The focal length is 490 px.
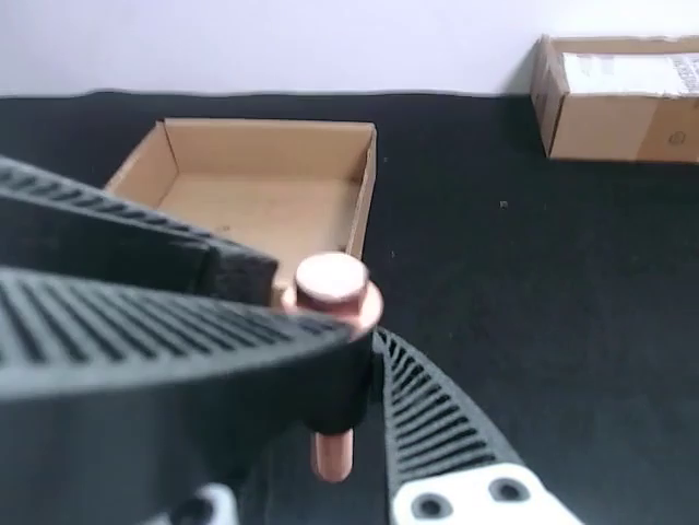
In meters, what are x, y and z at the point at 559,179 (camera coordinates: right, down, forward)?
(0.153, -0.054, 0.354)

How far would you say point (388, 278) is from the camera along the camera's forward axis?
29.5cm

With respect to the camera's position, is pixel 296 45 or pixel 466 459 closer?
pixel 466 459

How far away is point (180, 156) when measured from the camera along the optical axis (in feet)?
1.243

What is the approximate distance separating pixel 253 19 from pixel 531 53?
24.2cm

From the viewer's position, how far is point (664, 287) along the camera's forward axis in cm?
27.3

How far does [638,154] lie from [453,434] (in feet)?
1.141

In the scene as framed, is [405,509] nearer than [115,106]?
Yes

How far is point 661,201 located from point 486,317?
0.161m

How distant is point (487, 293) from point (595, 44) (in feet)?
0.894

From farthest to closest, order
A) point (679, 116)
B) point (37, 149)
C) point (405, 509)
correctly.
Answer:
point (37, 149)
point (679, 116)
point (405, 509)

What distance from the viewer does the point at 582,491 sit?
0.198 meters

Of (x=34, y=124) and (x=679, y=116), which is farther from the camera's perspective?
(x=34, y=124)

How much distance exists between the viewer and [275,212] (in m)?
0.353

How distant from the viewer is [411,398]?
0.100 metres

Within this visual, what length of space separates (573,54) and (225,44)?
30.2cm

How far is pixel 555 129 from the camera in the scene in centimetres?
35.5

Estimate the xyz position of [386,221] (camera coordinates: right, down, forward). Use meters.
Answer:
(0.028, -0.023, 0.334)

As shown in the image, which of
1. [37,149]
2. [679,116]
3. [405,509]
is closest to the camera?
[405,509]

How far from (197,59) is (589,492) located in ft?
1.473

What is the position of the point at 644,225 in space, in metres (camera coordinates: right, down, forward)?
(0.188, -0.019, 0.311)

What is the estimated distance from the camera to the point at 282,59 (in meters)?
0.455

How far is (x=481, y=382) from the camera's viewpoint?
9.40 inches
